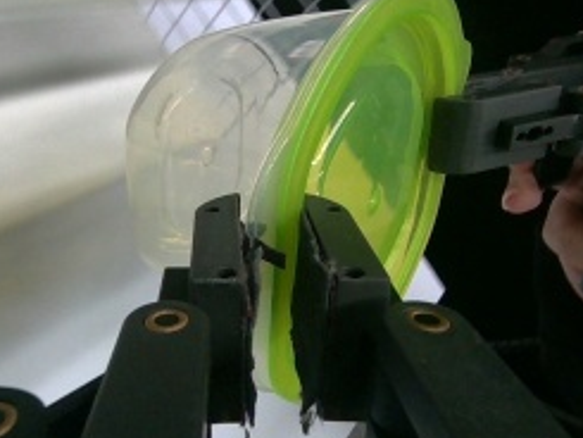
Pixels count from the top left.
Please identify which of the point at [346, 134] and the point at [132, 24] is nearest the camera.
point at [346, 134]

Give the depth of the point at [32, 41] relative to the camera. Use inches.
13.4

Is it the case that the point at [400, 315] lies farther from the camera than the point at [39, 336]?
no

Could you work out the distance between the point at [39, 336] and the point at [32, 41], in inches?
8.1

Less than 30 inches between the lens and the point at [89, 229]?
yes

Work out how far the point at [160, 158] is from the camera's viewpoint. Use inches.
6.2

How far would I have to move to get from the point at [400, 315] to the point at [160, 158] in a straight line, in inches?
4.2

